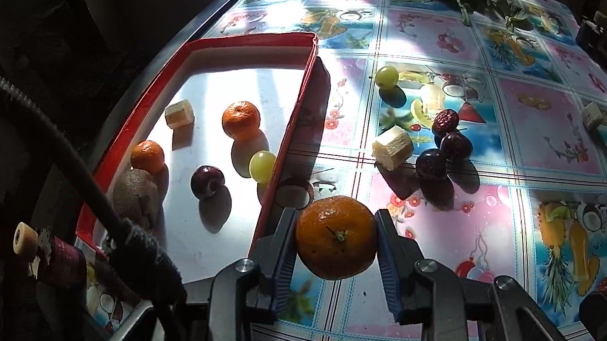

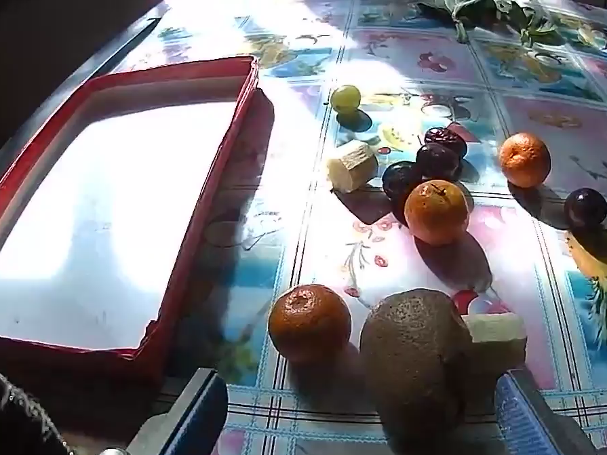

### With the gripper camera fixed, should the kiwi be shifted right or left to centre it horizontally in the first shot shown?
right

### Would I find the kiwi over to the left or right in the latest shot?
right

